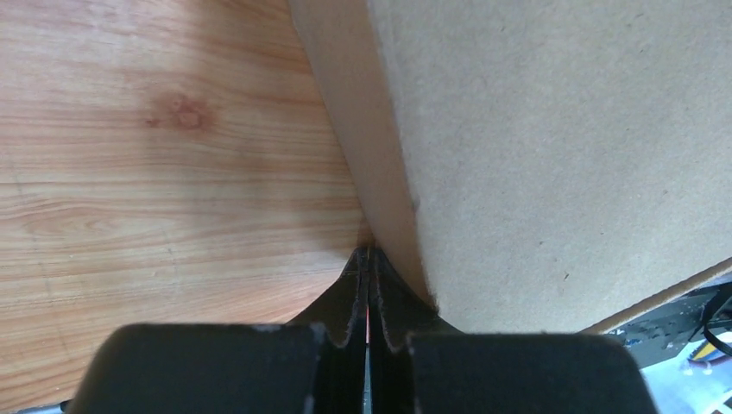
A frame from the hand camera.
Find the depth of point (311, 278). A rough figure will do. about 15 centimeters
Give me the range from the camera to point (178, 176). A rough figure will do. about 11 centimeters
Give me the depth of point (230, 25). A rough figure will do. about 9 centimeters
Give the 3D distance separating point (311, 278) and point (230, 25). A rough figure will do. about 9 centimeters
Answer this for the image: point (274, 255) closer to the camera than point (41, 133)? no
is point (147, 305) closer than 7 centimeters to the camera no
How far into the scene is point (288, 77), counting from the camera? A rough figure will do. about 10 centimeters
